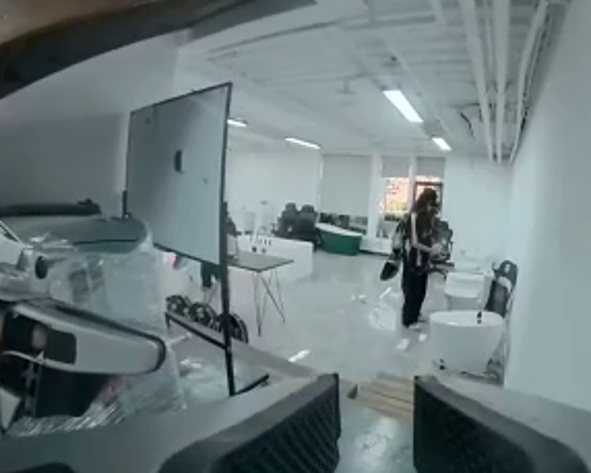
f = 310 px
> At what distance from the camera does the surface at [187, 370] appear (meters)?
About 2.055 m.
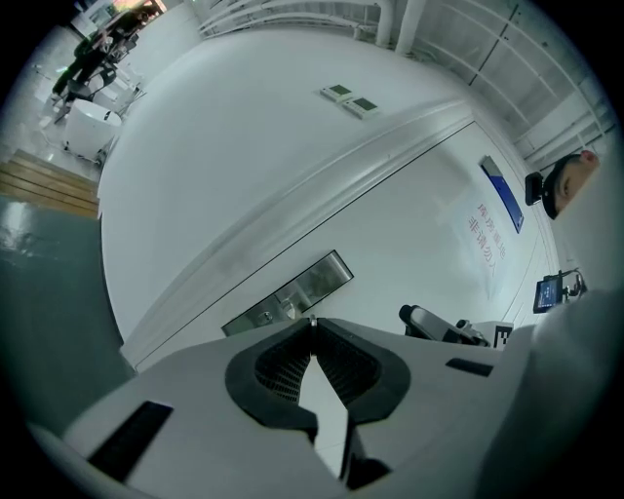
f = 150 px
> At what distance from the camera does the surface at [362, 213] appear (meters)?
About 0.304 m.
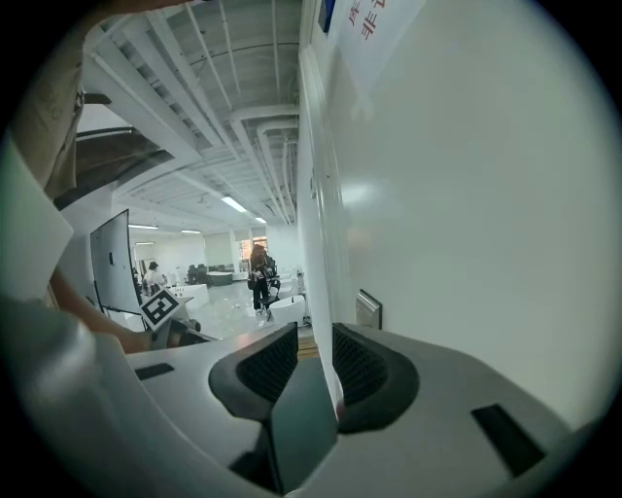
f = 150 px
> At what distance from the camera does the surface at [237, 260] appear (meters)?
About 4.248 m.
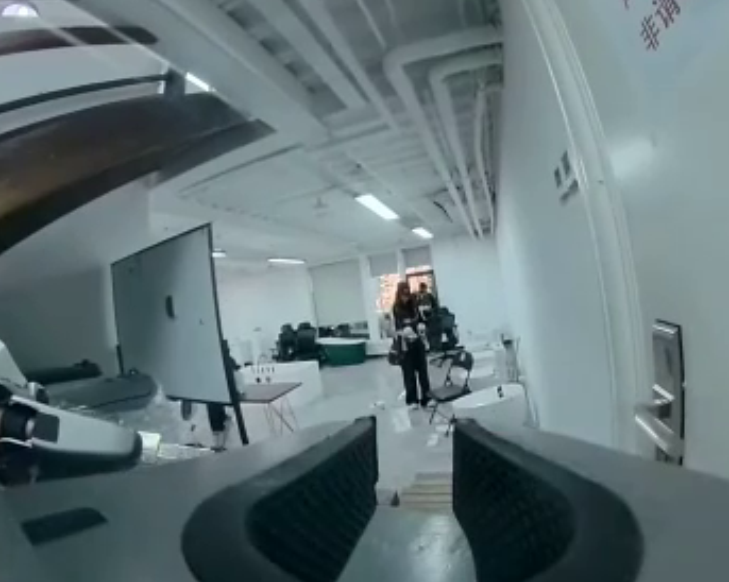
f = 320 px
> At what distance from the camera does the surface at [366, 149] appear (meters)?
About 2.662 m.
